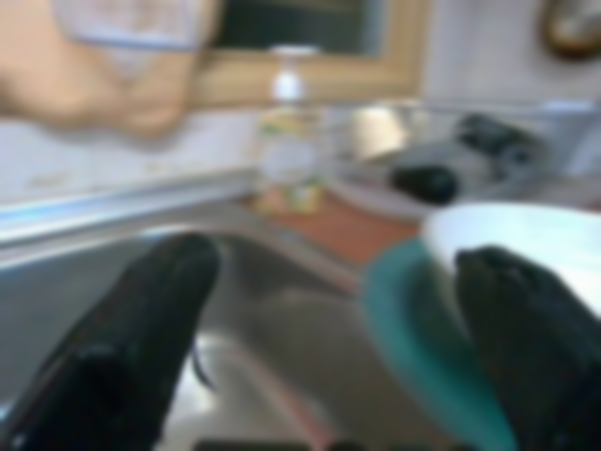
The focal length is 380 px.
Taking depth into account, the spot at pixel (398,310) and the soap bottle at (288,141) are 0.270 meters apart.
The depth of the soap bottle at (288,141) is 0.419 meters.
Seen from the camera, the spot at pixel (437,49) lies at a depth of 0.740 meters.
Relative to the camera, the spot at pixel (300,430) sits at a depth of 0.340 meters.
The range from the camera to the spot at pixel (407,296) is 0.211 meters.
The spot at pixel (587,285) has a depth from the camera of 0.225 meters.
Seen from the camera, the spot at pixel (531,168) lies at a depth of 0.510 meters.
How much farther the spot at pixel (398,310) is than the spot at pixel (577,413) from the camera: 0.136 meters.
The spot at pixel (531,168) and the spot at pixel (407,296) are 0.406 meters apart.
